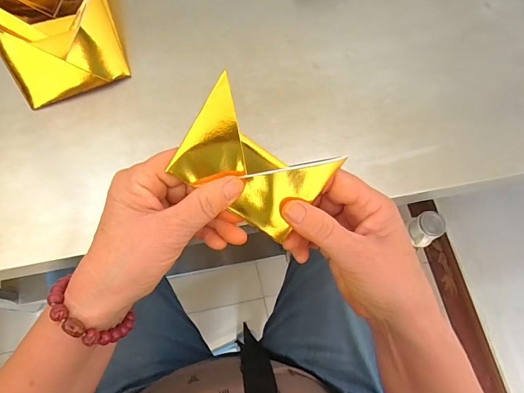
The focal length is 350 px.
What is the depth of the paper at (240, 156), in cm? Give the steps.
Endpoints: (194, 120), (312, 203)
True span ≈ 10.0 cm
Span in the image = √((312 − 194)² + (203 − 120)²) = 144 px
Depth = focal length × true span / span in the image = 350 × 10.0 / 144 = 24.3 cm
